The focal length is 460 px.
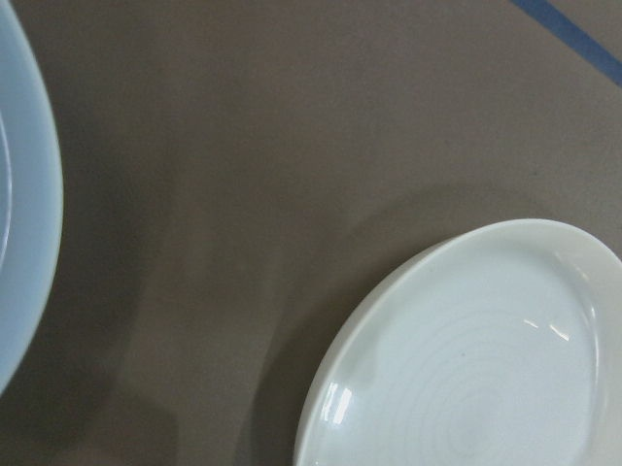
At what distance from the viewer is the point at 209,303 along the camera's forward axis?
0.491 ft

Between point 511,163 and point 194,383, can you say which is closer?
point 194,383

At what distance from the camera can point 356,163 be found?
0.16 metres

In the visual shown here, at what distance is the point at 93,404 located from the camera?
5.53 inches

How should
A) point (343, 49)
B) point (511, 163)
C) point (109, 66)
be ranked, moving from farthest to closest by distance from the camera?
point (511, 163)
point (343, 49)
point (109, 66)

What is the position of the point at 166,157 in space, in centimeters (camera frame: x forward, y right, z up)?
(13.8, -4.4, 2.5)

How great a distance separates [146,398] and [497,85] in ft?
0.57

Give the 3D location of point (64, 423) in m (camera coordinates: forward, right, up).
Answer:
(0.138, -0.074, -0.055)

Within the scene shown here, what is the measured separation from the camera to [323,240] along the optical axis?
0.531 ft

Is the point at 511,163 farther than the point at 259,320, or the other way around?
the point at 511,163

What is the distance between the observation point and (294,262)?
159 millimetres

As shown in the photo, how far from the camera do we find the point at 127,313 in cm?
14.0

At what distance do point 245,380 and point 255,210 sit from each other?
0.194 feet

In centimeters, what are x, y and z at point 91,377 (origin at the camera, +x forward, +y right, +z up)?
(13.9, -6.7, -4.1)

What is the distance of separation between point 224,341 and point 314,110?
8.3 centimetres

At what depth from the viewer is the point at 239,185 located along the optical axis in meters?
0.15

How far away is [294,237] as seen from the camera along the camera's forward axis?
0.16 m

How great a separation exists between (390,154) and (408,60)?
0.03m

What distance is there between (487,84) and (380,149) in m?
0.05

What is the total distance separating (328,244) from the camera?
0.16 metres

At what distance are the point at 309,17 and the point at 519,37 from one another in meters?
0.09

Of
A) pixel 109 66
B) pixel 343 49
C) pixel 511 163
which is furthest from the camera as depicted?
pixel 511 163

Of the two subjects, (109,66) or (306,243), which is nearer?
(109,66)
